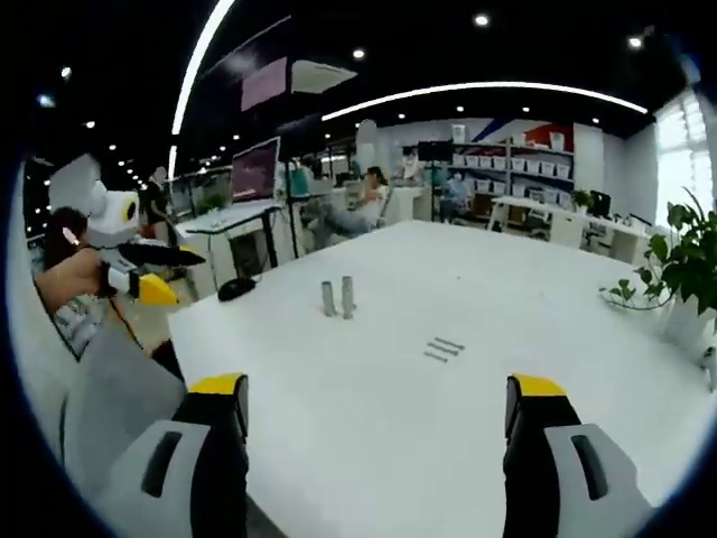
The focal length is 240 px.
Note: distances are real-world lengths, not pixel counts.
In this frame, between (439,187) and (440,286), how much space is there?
3889mm

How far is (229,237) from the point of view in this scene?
1.775 metres

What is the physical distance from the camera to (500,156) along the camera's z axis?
383.4 centimetres

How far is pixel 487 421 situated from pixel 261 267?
7.955ft

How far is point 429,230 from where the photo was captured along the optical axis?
44.81 inches

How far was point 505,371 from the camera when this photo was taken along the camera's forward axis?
0.282 m

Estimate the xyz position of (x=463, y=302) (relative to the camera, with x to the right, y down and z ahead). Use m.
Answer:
(0.198, 0.061, 0.478)

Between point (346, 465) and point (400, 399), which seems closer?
point (346, 465)

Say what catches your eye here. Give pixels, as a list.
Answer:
- grey sleeve (106,371)

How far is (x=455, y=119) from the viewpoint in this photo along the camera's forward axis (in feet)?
14.231

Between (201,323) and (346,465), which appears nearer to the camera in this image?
(346,465)

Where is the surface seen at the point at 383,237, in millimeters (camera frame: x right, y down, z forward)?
(57, -156, 1009)

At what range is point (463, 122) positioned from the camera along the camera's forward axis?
4.273m

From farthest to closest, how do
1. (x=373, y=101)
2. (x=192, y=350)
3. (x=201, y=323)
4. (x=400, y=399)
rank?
1. (x=373, y=101)
2. (x=201, y=323)
3. (x=192, y=350)
4. (x=400, y=399)

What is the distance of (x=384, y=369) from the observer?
0.311 metres

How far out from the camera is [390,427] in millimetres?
222

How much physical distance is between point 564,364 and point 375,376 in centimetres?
30.5

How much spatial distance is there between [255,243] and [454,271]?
6.900 feet
